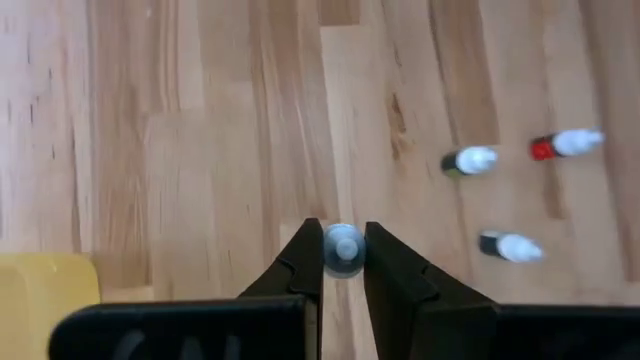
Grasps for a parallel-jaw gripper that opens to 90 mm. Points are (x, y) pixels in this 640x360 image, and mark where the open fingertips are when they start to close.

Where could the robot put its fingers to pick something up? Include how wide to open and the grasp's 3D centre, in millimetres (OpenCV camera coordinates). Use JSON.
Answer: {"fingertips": [[545, 121], [558, 171]], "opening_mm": 38, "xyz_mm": [171, -27, 239]}

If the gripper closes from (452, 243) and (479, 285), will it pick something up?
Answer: No

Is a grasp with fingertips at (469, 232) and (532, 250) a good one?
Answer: Yes

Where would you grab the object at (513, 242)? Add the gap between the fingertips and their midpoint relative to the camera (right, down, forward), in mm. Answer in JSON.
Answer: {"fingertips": [[496, 266], [506, 224]], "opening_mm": 31, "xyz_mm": [126, 44, 226]}

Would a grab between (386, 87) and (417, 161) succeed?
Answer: No

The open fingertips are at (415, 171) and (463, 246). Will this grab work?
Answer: No

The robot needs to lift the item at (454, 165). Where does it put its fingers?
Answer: [[447, 138], [476, 188]]

